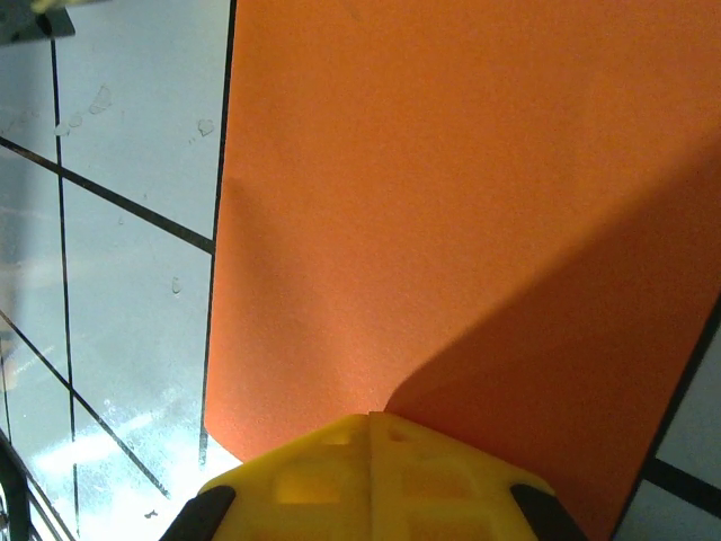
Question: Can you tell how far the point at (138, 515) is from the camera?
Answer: 180 millimeters

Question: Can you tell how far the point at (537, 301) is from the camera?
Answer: 69 millimeters

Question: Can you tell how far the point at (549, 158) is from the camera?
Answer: 65 millimeters

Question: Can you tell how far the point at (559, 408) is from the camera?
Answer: 70 millimeters

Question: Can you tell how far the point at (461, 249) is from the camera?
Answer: 76 millimeters

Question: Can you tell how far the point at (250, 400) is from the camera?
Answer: 119 millimeters

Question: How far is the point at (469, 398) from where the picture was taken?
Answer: 79 millimeters

